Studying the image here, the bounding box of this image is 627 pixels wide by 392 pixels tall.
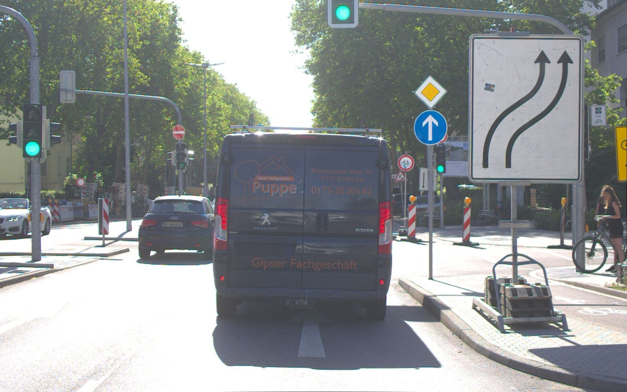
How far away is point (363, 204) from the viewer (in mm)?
12207

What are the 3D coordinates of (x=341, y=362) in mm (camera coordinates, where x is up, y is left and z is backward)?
(-1487, -261, -9851)

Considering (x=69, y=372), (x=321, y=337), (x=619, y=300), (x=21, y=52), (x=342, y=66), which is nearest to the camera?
(x=69, y=372)

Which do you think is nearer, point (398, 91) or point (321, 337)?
point (321, 337)

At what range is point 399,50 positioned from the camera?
232ft

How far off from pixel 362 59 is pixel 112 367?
179 ft

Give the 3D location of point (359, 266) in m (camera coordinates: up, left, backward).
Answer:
(-0.80, -0.52, -12.19)

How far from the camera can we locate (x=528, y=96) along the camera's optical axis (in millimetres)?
12237

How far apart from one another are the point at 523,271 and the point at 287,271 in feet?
43.0

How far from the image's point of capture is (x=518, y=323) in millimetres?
11389

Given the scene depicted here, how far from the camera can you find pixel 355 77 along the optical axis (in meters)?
64.0

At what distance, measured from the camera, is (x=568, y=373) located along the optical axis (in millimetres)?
8862

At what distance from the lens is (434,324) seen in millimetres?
12803

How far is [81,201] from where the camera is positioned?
79.7 meters

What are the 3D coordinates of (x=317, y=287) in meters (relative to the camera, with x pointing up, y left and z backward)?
(-1.04, -0.07, -12.21)

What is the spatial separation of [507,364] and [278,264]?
11.0 feet

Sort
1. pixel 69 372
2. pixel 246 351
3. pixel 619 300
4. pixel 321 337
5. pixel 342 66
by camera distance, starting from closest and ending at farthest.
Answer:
pixel 69 372 < pixel 246 351 < pixel 321 337 < pixel 619 300 < pixel 342 66

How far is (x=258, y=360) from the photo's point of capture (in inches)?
389

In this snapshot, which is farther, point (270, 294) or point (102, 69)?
point (102, 69)

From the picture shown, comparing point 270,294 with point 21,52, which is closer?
point 270,294

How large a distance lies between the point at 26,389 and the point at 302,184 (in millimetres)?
4685

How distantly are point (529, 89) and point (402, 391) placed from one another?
16.0ft

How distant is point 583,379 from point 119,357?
403cm
